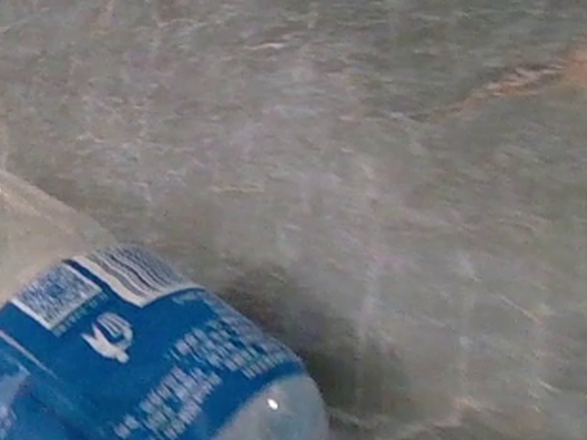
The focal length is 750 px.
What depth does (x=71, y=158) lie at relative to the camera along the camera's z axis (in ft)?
0.646

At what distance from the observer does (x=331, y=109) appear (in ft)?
0.549

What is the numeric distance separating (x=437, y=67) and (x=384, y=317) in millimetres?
54

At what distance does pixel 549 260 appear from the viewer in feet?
0.470

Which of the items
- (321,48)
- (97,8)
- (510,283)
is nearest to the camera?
(510,283)

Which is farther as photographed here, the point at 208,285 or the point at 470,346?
the point at 208,285

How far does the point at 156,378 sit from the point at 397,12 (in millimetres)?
96

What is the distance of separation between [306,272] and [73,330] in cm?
5.8

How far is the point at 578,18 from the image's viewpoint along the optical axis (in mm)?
148

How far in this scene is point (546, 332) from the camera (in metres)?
0.142

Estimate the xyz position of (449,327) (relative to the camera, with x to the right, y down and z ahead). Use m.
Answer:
(0.031, 0.022, 0.149)

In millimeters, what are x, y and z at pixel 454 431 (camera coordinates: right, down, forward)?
(32, 42, 146)

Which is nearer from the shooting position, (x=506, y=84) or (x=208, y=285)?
(x=506, y=84)

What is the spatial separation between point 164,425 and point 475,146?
3.30 inches

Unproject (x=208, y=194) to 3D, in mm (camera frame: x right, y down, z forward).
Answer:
(-20, -6, 177)

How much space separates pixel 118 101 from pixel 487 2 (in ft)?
0.308

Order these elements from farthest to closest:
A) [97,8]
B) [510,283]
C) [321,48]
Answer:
1. [97,8]
2. [321,48]
3. [510,283]

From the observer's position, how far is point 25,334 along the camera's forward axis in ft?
0.403

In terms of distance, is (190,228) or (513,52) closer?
(513,52)

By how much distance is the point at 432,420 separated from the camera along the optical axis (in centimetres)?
14.8

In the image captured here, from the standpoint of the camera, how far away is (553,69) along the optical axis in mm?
149

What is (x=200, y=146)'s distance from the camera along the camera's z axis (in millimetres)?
180
